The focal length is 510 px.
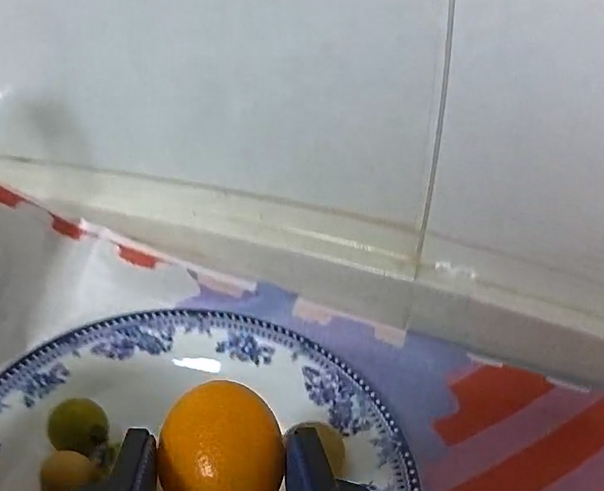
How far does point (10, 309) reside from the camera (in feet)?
0.817

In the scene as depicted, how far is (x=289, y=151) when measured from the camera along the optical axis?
249mm

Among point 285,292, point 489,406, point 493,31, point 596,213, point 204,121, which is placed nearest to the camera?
point 493,31

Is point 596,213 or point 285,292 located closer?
point 596,213

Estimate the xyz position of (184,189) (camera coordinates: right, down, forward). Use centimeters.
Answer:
(-6.7, -3.3, 28.6)

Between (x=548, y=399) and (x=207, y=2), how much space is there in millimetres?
254

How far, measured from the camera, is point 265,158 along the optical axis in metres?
0.257

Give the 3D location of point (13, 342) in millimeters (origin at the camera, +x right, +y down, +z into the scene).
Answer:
(-159, 51, 245)

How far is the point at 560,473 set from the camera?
0.203 metres

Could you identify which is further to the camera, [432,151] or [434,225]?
[434,225]

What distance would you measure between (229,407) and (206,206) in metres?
0.183

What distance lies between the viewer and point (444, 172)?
22.6 cm

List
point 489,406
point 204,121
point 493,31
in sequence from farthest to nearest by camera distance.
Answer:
point 204,121
point 489,406
point 493,31

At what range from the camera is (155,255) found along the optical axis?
28.3cm

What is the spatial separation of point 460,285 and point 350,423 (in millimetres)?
87

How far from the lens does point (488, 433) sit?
0.222 metres

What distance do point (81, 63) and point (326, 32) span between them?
144 mm

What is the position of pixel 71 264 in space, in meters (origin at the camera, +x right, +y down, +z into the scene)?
(-0.134, 0.009, 0.274)

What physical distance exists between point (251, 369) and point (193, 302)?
0.056 m

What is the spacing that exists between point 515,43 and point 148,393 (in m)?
0.228

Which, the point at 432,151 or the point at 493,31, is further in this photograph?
the point at 432,151

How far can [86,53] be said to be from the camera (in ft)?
0.830

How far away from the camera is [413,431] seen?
0.224 m
